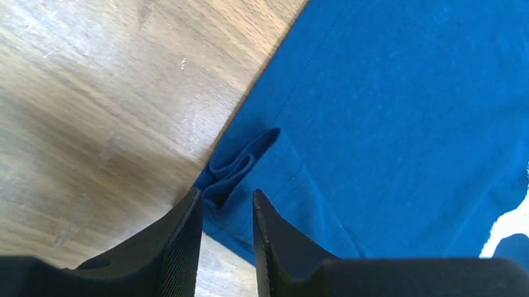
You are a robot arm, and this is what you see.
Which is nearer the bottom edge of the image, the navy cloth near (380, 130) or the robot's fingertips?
The robot's fingertips are closer to the bottom edge than the navy cloth near (380, 130).
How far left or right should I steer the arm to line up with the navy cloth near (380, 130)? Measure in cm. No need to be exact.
Approximately 9 centimetres to the right.
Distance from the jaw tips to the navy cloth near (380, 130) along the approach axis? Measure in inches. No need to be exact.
About 3 inches, forward only.
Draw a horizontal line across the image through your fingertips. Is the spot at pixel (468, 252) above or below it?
In the image, the spot at pixel (468, 252) is below the fingertips.
